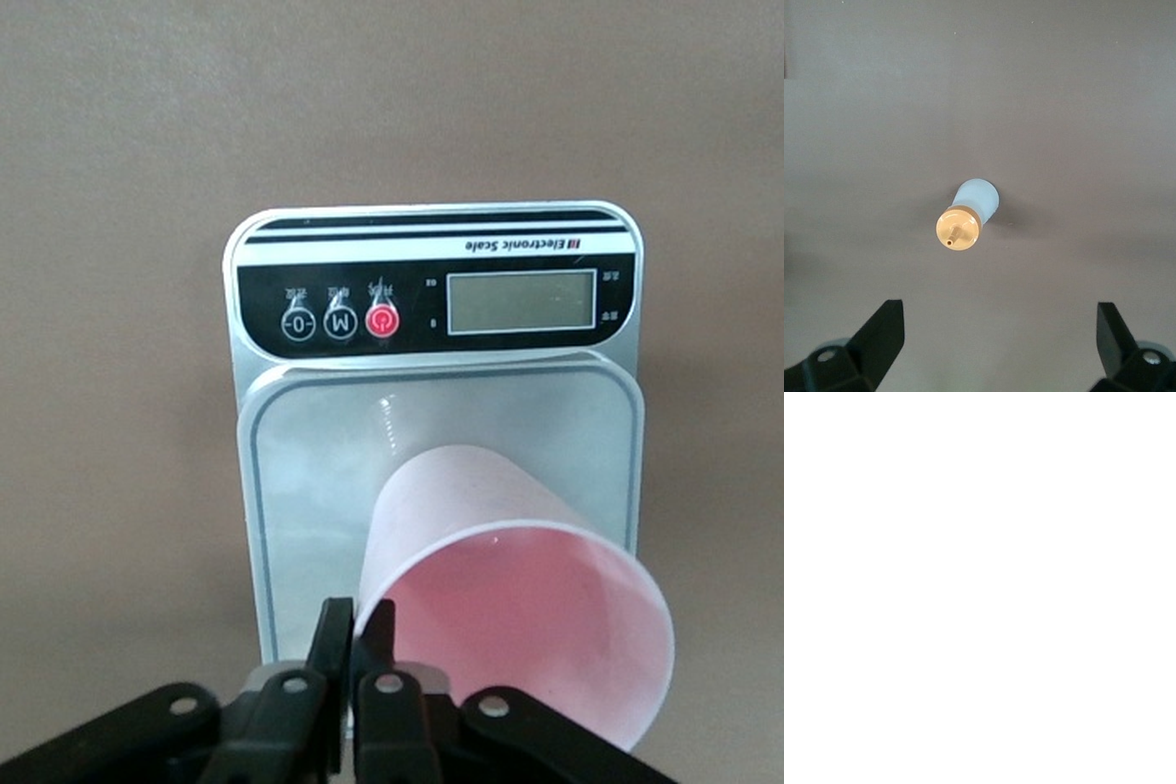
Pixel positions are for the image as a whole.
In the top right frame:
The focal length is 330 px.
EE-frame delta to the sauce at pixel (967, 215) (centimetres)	6 left, 0 up, 24 forward
